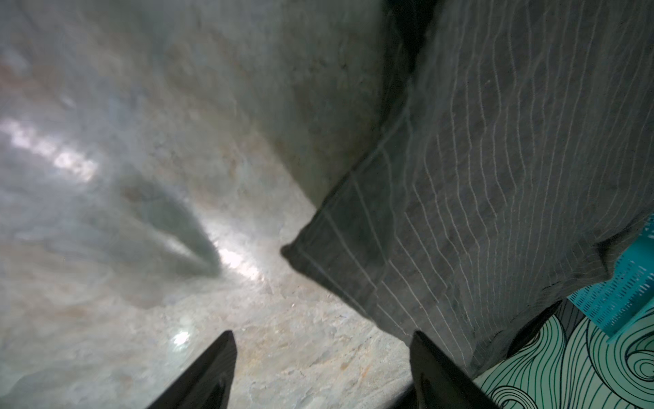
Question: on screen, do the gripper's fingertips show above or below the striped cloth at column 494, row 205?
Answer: Below.

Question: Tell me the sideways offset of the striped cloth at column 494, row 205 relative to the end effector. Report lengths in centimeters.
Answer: 13.1 cm right.

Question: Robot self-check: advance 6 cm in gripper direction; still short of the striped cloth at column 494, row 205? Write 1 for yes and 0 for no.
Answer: 1

